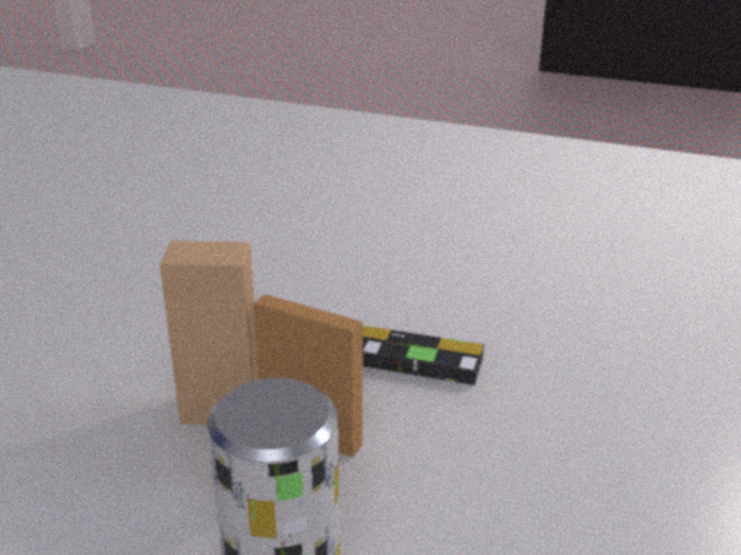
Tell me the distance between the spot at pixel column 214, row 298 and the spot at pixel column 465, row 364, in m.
0.20 m
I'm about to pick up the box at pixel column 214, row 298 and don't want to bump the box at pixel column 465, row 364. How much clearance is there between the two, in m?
0.07 m
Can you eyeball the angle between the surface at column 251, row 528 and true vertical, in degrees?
0 deg
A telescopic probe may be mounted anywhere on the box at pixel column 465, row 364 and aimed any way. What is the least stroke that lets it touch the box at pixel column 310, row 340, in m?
0.08 m
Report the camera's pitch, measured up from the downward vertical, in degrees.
60 deg
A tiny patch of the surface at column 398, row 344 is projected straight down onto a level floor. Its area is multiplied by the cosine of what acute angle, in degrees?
0 deg
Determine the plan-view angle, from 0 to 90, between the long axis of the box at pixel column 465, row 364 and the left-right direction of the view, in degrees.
16 deg
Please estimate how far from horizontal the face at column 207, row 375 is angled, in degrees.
90 deg
